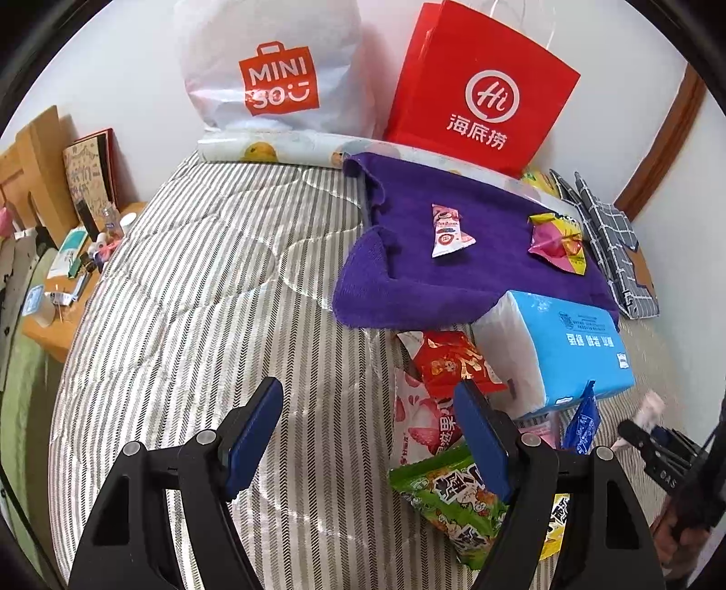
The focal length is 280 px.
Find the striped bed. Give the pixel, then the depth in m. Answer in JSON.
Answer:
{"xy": [204, 281], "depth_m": 0.191}

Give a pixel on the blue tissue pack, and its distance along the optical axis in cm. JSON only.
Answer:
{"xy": [567, 345], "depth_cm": 15.7}

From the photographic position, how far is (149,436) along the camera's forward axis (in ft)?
0.386

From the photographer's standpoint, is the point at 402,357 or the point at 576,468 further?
the point at 402,357

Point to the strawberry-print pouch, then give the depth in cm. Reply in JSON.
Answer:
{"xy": [422, 418], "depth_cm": 15.0}

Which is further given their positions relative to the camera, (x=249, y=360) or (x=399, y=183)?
(x=399, y=183)

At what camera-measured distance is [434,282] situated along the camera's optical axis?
0.239 m

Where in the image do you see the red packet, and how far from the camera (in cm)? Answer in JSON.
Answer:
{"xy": [454, 363], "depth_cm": 15.7}

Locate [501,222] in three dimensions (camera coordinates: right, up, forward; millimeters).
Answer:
(180, 118, 337)

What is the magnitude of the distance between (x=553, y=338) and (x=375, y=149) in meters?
0.277

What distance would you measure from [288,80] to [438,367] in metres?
0.333

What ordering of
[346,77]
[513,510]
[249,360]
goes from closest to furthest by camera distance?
1. [513,510]
2. [249,360]
3. [346,77]

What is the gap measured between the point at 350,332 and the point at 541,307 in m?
0.139

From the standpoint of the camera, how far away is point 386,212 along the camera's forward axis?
280mm

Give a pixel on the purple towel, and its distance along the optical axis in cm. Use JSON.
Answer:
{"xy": [454, 272], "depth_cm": 25.4}

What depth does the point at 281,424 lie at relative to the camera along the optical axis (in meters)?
0.149

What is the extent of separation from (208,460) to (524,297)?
0.661 feet

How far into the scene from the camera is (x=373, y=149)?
295mm

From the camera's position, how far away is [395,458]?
0.150 metres

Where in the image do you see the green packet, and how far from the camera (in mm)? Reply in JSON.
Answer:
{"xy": [449, 499], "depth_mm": 107}

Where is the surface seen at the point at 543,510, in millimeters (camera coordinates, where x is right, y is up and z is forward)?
(41, -47, 43)

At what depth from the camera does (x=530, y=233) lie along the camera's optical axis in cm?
34.0

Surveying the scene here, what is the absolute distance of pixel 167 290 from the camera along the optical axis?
0.178 m
